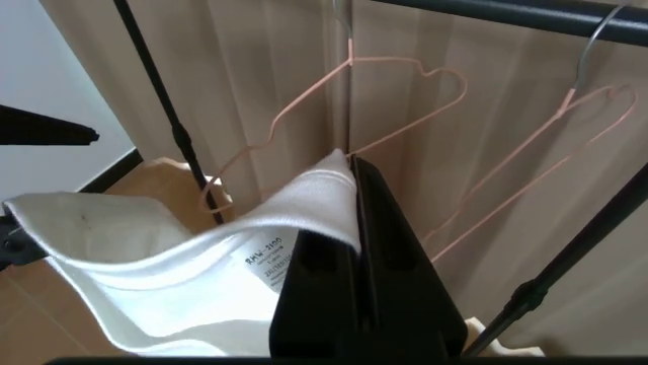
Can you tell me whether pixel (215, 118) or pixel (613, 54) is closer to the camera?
It looks like pixel (613, 54) is nearer.
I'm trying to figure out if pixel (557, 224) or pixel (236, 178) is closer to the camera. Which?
The nearer one is pixel (557, 224).
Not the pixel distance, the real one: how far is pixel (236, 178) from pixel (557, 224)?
I get 101.0 centimetres.
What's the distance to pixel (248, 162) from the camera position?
The camera is 111.8 centimetres from pixel (248, 162).
